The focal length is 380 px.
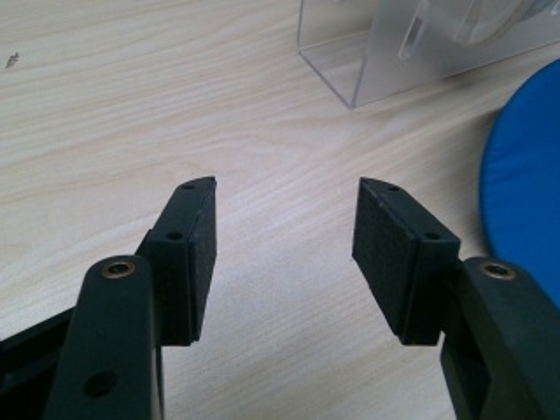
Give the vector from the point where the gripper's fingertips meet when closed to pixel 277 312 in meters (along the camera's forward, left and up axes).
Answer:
(0.046, 0.001, -0.046)

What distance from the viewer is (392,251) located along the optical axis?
0.295ft

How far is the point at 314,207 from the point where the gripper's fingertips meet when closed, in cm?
7.8

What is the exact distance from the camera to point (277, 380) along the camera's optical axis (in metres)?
0.139

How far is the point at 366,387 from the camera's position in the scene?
0.140 m

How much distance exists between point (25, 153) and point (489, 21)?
0.248 meters

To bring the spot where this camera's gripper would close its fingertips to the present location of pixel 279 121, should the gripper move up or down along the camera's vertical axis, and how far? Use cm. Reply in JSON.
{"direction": "up", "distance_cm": 4.5}

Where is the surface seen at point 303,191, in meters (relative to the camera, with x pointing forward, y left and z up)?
(0.189, -0.011, 0.009)

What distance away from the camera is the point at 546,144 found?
20.0 centimetres

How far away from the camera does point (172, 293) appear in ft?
0.258

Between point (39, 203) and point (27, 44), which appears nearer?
point (39, 203)

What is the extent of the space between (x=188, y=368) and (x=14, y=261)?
9.0 centimetres

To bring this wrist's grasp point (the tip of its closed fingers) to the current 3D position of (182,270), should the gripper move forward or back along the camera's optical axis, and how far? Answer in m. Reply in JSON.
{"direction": "back", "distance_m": 0.030}

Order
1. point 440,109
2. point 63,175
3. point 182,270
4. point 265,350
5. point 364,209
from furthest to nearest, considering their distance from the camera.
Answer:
point 440,109 → point 63,175 → point 265,350 → point 364,209 → point 182,270

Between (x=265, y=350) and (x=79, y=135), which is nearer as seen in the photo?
(x=265, y=350)

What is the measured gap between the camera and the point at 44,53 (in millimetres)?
239

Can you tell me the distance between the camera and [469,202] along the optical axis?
7.58 inches

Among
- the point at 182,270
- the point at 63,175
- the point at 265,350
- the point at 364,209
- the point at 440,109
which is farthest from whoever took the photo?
the point at 440,109

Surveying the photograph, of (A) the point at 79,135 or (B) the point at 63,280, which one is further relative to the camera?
(A) the point at 79,135

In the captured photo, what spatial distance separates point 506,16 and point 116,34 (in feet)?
0.768

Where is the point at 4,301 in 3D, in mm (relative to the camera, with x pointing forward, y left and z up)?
(148, 112, -37)

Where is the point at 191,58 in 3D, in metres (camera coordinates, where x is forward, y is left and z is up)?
(0.244, 0.058, 0.098)

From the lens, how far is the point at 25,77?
0.737 feet

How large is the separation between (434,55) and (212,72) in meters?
0.131

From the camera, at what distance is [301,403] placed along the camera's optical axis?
136 mm

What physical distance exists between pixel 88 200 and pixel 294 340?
4.57 inches

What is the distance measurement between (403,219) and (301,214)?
0.095 m
